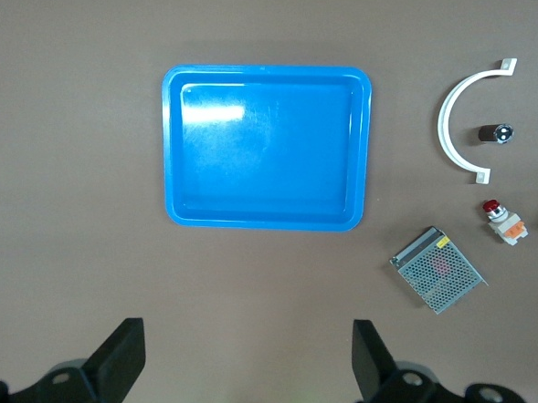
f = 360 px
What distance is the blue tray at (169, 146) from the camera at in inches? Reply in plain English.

Roughly 23 inches.

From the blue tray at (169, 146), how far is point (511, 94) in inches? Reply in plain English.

Somewhere around 22 inches.

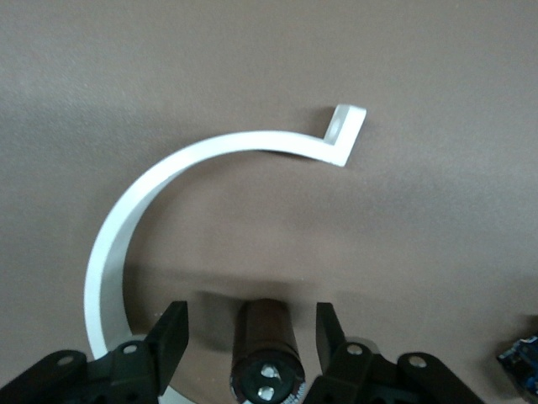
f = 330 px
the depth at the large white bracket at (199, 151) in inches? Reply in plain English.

The large white bracket at (199, 151) sits about 5 inches away.

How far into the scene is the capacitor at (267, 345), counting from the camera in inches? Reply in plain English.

5 inches from the camera.

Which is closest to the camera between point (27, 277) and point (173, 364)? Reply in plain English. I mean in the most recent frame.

Point (173, 364).

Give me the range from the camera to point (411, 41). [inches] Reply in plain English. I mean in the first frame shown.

Depth: 22 inches.

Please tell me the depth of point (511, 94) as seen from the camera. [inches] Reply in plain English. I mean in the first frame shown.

It's 23 inches away.

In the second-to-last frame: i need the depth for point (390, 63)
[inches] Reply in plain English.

Its depth is about 23 inches.

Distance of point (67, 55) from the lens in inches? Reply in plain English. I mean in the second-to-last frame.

About 23 inches from the camera.

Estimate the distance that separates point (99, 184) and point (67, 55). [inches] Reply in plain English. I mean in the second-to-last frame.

9 inches

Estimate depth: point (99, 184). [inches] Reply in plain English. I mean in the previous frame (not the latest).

Roughly 25 inches.

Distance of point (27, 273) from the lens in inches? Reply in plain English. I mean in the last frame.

Around 6 inches.

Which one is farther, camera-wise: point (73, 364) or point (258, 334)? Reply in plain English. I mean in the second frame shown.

Point (258, 334) is further.

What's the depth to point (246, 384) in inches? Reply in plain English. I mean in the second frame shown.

I'd estimate 5 inches.

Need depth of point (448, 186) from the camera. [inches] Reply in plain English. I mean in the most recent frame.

Roughly 6 inches.

